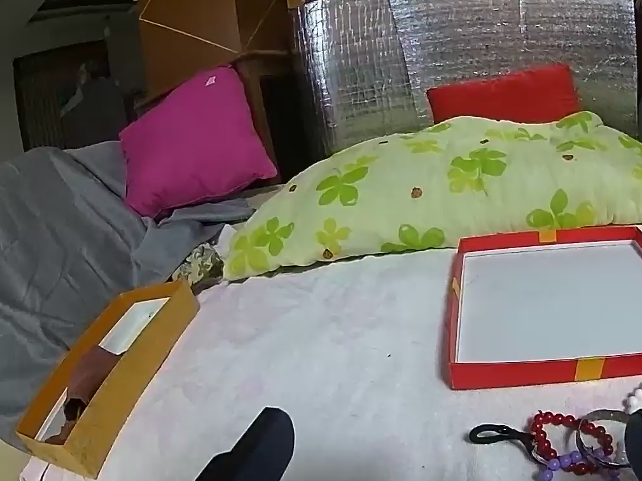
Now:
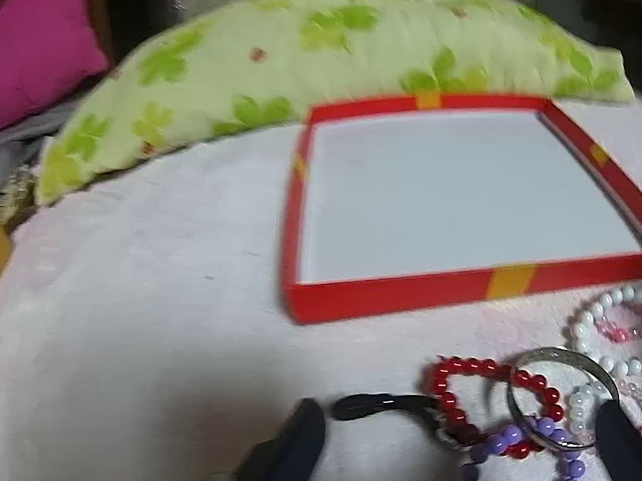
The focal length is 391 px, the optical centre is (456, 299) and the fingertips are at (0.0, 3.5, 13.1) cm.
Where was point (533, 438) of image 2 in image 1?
[590, 460]
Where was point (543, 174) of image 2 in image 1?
[627, 292]
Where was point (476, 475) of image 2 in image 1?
[551, 479]
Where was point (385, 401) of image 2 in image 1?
[503, 434]
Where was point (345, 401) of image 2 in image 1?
[477, 432]
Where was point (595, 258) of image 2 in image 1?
out of view
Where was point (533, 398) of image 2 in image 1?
[595, 441]
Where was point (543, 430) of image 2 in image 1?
[597, 456]
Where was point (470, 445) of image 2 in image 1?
[550, 461]
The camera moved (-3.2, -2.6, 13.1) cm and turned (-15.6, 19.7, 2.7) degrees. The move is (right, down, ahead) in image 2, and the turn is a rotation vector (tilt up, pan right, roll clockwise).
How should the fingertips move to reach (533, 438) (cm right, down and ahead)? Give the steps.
In image 1: (590, 460)
Lens distortion: too large to triangulate
Depth: about 18.0 cm
Right of the camera: about 3.8 cm
Down from the camera: about 6.8 cm
From the fingertips = (right, down, depth) - fingertips = (3.8, 6.8, 18.0) - (0.0, 3.5, 13.1) = (3.8, 3.3, 4.9) cm
Would closing now pinch that exact spot? no
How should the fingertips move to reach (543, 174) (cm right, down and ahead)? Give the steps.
In image 1: (627, 292)
Lens distortion: too large to triangulate
Depth: about 33.4 cm
Right of the camera: about 7.8 cm
Down from the camera: about -11.3 cm
From the fingertips = (right, down, depth) - fingertips = (7.8, -11.3, 33.4) - (0.0, 3.5, 13.1) = (7.8, -14.8, 20.3) cm
Would closing now pinch that exact spot? no
